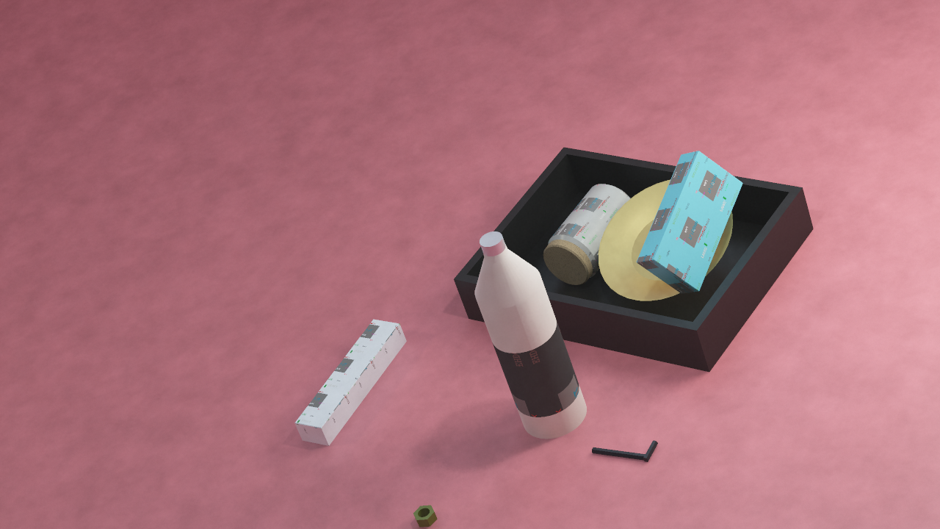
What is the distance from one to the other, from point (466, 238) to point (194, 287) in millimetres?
430

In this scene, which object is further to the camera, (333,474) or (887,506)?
(333,474)

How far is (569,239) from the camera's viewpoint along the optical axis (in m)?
3.599

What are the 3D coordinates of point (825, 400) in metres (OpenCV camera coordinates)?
(0.456, 0.174, 3.322)

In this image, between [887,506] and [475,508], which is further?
[475,508]

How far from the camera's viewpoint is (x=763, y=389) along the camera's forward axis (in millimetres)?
3371

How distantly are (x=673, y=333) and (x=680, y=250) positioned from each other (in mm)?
116

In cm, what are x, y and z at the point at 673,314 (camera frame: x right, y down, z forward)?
(27.8, 6.8, 353.3)

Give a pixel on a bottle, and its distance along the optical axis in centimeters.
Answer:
(528, 342), 331.1 centimeters

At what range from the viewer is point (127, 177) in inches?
164.90

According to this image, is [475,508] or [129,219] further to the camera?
[129,219]

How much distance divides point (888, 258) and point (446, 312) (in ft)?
2.075

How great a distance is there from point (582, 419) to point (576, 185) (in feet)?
1.623

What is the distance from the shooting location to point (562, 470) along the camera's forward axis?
3361 mm

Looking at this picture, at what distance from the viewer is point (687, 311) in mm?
3529

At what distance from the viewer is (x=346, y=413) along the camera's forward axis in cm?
355.7

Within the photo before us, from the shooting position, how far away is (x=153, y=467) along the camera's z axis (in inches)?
141.88

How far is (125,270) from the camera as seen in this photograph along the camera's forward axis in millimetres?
3989
